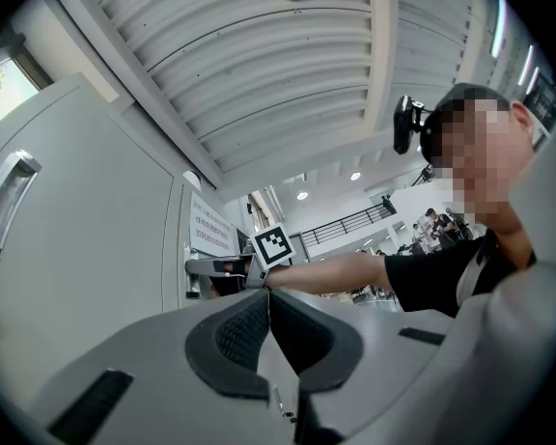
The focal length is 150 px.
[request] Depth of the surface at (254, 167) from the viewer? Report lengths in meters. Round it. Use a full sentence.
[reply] From the viewpoint of this photo, the surface at (254, 167) is 1.5 m away.
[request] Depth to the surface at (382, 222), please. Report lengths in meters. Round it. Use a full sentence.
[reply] By my estimate, the surface at (382, 222) is 6.2 m from the camera.
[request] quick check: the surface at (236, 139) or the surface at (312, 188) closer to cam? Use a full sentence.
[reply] Looking at the surface at (236, 139) and the surface at (312, 188), what sits nearer the lens is the surface at (236, 139).
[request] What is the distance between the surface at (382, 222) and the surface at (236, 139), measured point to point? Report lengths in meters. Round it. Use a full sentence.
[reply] A string stretched from the surface at (382, 222) to the surface at (236, 139) would measure 7.3 m.
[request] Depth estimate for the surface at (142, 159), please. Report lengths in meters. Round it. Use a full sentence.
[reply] The distance between the camera and the surface at (142, 159) comes out to 0.2 m.
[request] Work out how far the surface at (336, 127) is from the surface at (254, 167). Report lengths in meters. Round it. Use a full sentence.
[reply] The 3D distance between the surface at (336, 127) and the surface at (254, 167) comes to 1.0 m.
